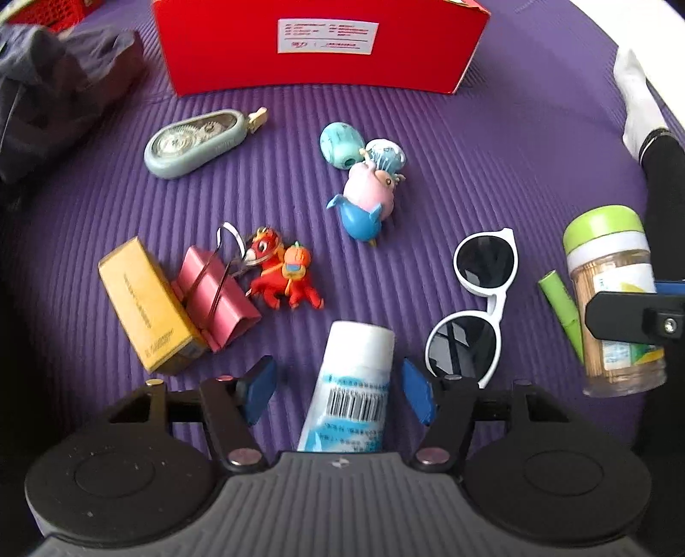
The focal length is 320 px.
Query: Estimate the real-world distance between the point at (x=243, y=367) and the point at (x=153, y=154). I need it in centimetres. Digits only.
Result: 16.4
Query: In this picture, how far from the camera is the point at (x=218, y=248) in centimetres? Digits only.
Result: 18.6
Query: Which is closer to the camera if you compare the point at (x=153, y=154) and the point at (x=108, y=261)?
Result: point at (x=108, y=261)
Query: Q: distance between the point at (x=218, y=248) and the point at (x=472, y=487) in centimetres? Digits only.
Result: 18.1
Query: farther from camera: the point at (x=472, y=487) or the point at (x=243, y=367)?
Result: point at (x=243, y=367)
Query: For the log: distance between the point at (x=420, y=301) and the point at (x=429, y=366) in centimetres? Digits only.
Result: 4.0
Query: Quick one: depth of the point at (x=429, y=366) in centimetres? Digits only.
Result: 17.2
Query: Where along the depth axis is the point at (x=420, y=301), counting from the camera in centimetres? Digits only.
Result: 19.0
